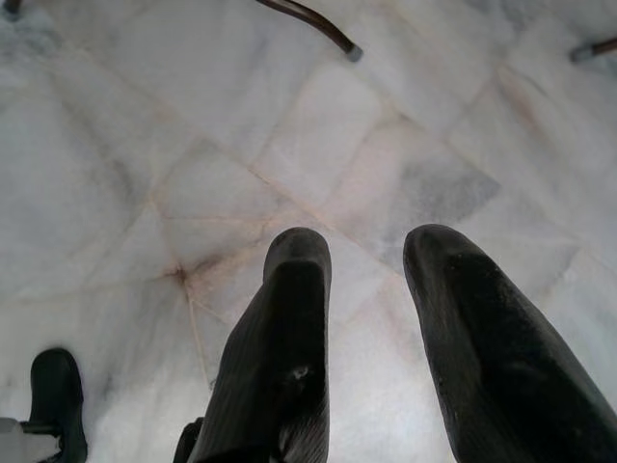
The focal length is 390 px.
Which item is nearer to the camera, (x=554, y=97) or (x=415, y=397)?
(x=415, y=397)

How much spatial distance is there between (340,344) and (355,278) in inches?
4.48

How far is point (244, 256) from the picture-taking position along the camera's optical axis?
2.156 feet

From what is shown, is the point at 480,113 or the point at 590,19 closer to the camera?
the point at 480,113

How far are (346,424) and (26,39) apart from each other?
0.868 meters

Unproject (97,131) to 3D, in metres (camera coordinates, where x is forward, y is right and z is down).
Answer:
(0.668, -0.366, -0.171)

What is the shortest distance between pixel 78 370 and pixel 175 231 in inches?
10.60

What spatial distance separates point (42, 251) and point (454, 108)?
0.763 m

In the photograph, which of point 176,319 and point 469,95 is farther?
point 469,95

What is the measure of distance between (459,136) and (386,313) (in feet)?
1.147

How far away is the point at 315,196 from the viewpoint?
0.679 m

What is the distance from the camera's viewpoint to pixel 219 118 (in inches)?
26.89

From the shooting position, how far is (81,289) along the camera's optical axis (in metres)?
0.634

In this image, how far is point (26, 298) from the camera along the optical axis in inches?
24.71

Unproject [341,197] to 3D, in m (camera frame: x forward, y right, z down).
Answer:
(0.682, 0.057, -0.058)

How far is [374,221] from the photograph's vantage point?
682mm

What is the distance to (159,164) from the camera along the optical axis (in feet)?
2.186

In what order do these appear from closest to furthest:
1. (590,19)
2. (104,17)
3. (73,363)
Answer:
1. (73,363)
2. (104,17)
3. (590,19)

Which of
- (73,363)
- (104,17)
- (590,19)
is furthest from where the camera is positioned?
(590,19)

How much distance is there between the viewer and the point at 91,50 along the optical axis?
689 mm

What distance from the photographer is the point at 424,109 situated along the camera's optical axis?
2.345ft

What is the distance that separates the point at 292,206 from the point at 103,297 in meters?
0.345

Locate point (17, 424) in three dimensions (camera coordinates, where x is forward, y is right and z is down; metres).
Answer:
(0.493, -0.370, 0.246)
